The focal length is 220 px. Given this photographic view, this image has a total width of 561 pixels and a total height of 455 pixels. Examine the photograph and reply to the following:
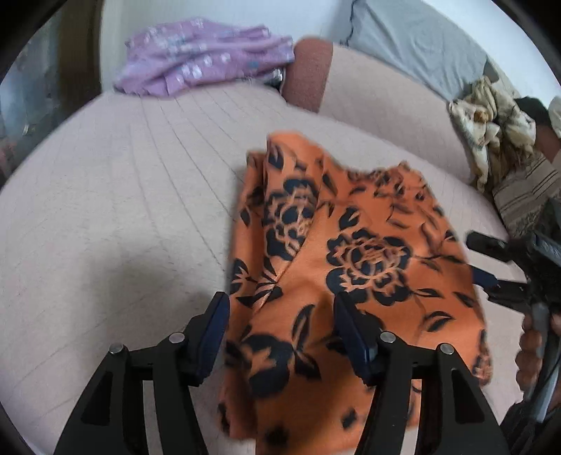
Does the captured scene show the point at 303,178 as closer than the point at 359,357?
No

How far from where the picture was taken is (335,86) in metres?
0.417

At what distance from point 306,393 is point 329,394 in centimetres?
1.1

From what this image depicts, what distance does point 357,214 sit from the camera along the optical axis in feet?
0.557

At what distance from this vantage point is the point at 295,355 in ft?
0.308

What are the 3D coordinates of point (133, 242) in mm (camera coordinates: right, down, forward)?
(-117, 2, 142)

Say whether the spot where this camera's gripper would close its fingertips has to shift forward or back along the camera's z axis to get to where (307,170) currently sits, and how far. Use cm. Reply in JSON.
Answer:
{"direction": "forward", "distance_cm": 3.8}

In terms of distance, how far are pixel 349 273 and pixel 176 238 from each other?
0.429ft

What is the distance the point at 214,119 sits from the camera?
28.9 cm

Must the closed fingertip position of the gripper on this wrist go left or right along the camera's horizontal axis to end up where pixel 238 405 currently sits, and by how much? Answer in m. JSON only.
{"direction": "left", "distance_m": 0.022}

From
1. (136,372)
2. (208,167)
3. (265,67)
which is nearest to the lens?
(136,372)

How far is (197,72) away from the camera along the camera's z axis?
0.337 metres

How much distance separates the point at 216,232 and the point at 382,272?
132 millimetres

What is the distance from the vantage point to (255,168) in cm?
18.4

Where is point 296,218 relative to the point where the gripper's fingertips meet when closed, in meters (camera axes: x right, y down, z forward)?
(0.011, -0.049, 0.014)

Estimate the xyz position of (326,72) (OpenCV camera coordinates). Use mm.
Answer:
(110, -409, 399)

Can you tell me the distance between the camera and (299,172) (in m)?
0.165

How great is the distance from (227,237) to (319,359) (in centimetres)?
11.7

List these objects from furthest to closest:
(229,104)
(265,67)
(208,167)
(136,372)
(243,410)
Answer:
1. (265,67)
2. (229,104)
3. (208,167)
4. (243,410)
5. (136,372)

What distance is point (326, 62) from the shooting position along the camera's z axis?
38.8 centimetres

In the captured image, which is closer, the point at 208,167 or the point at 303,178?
the point at 303,178

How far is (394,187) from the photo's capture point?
0.698 feet

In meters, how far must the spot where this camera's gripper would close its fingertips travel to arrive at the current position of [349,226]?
0.075

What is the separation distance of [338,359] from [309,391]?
22 millimetres

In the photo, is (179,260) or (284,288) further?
(179,260)

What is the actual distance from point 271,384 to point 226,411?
3.1cm

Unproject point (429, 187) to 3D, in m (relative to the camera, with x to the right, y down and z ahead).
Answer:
(0.316, -0.113, 0.371)
